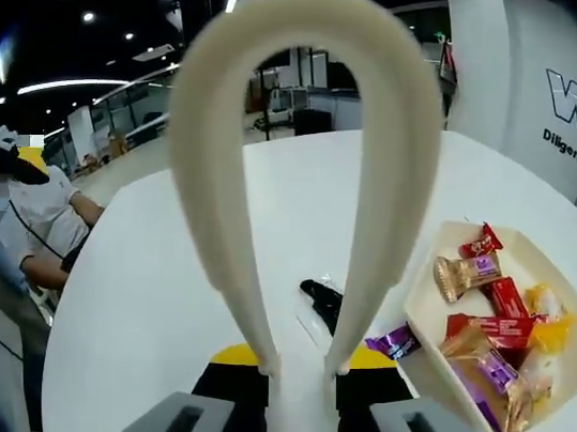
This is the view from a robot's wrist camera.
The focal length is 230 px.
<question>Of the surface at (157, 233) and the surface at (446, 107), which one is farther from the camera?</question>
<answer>The surface at (446, 107).</answer>
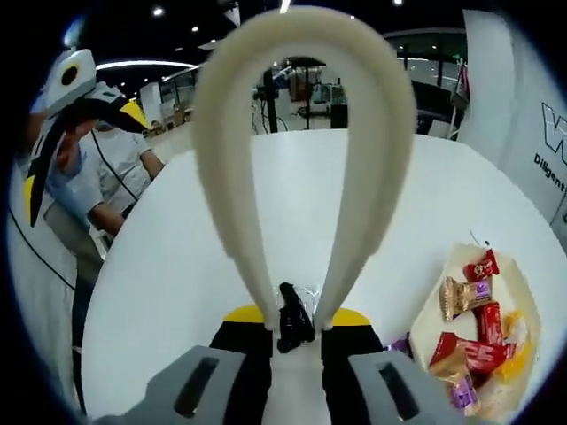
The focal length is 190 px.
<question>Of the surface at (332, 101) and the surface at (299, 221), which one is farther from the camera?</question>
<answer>The surface at (332, 101).</answer>
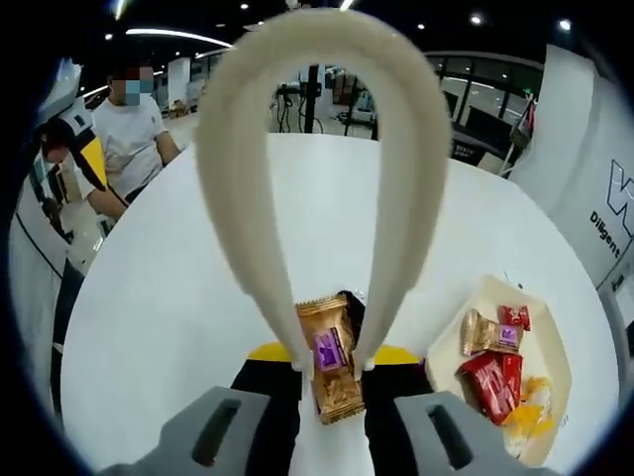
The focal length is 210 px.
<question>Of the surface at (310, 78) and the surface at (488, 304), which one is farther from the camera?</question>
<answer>The surface at (310, 78).</answer>
